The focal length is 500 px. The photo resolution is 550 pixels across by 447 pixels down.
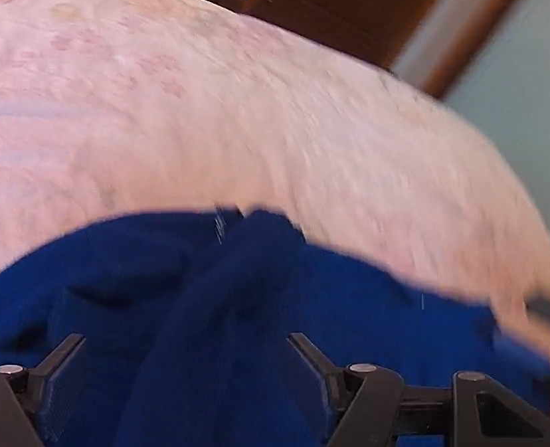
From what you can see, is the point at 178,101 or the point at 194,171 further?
the point at 178,101

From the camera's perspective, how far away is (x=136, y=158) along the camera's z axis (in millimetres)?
331

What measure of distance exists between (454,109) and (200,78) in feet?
4.024

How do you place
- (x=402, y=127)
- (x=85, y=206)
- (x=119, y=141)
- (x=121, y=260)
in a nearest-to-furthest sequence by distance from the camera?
1. (x=121, y=260)
2. (x=85, y=206)
3. (x=119, y=141)
4. (x=402, y=127)

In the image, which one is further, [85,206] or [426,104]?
[426,104]

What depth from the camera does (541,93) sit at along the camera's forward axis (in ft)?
3.849

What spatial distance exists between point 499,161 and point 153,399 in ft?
2.549

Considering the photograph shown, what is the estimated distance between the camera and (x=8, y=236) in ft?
0.768

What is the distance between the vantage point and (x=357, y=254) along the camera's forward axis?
401mm

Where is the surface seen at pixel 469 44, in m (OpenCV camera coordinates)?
(0.629, -0.547, 1.404)

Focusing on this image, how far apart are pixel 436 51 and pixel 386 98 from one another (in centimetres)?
202.8

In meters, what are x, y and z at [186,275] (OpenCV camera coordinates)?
(-0.047, 0.028, 0.262)

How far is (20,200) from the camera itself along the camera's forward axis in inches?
9.95

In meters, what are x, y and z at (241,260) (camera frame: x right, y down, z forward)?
(-0.019, 0.021, 0.282)

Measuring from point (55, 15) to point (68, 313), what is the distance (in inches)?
12.62

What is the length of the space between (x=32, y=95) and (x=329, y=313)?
0.251 metres

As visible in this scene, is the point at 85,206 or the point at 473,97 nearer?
the point at 85,206

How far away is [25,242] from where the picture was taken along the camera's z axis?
238mm

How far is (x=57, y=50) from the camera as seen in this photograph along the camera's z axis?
1.187ft

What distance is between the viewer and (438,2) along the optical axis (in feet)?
8.041

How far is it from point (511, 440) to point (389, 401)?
0.084 ft

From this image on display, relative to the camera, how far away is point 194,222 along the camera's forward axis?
290 mm

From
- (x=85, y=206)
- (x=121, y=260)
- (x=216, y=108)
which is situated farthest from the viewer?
(x=216, y=108)
